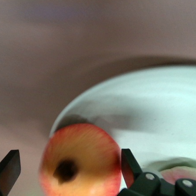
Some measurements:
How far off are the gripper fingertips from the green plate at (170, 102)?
~0.102 meters
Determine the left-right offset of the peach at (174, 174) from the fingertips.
Right: 0.103 meters
